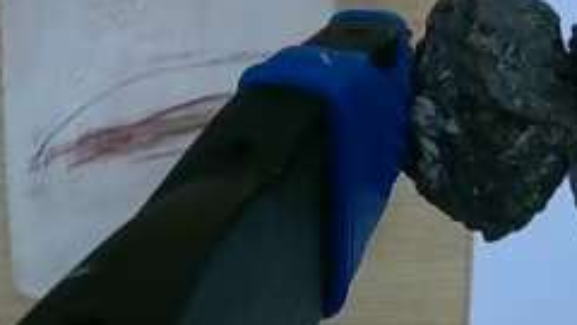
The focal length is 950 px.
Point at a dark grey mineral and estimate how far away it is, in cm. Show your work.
Location: (496, 126)
Endpoints: (429, 200), (551, 10)
Size in the image = √((551 − 429)² + (200 − 10)²) = 226 px
Real size ≈ 3.2 cm
Distance = focal length × real size / size in the image = 950 × 3.2 / 226 = 13.5 cm
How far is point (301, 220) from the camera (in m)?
0.106
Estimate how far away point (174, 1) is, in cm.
17.9
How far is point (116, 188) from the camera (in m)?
0.183
